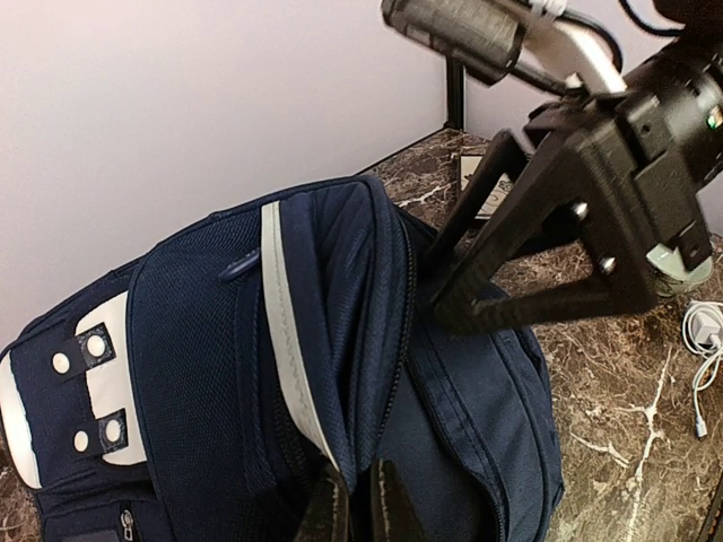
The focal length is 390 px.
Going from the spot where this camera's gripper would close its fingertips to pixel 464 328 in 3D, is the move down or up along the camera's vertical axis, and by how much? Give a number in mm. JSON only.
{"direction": "up", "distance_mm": 34}

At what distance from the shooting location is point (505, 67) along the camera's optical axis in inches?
4.56

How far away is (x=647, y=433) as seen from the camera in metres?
0.285

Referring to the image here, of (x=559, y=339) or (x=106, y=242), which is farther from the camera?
(x=106, y=242)

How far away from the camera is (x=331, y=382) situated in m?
0.096

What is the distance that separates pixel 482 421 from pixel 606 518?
0.748 ft

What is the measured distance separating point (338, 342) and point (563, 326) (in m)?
0.391

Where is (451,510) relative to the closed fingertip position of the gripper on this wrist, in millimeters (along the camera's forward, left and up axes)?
(60, -44, -57)

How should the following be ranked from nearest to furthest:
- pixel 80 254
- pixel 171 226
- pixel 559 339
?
pixel 559 339, pixel 80 254, pixel 171 226

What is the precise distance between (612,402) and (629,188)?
336 millimetres

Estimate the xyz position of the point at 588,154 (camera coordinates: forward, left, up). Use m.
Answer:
(0.090, -0.066, 0.033)

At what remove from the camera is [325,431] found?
88 mm

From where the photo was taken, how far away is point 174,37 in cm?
41.6

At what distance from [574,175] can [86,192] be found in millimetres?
541

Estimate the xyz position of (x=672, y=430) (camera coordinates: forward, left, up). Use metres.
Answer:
(0.278, -0.329, -0.162)

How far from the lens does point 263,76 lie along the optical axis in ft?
1.744

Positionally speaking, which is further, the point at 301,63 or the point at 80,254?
the point at 301,63

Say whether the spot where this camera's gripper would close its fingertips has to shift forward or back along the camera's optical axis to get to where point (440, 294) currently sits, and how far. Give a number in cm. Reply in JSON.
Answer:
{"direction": "forward", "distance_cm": 4.1}

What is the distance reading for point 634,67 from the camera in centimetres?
49.5

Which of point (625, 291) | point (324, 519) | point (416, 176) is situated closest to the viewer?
point (324, 519)

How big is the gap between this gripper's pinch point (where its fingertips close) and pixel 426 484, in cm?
8.4

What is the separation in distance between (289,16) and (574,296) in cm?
59.0

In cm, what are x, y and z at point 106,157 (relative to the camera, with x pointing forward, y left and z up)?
(42.9, 32.5, 15.3)

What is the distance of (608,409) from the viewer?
1.041ft

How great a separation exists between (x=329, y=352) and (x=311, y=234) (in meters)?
0.053

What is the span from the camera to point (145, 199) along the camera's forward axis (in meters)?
0.493

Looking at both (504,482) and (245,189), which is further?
(245,189)
